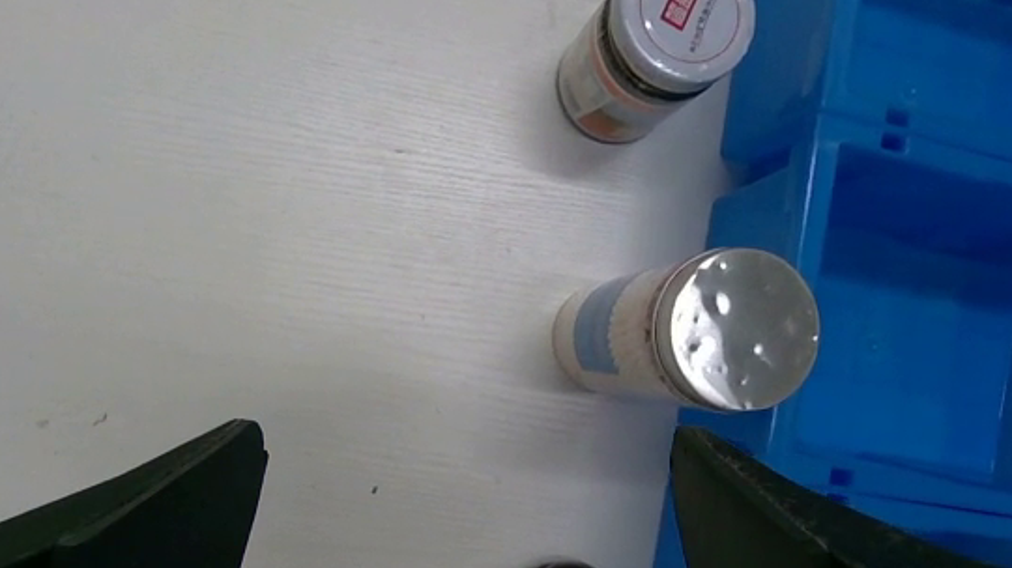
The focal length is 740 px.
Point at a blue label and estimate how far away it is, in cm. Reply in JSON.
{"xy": [592, 327], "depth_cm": 33.0}
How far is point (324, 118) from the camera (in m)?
0.37
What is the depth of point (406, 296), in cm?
37.9
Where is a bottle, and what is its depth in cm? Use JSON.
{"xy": [676, 23], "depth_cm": 30.3}
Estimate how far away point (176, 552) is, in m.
0.11
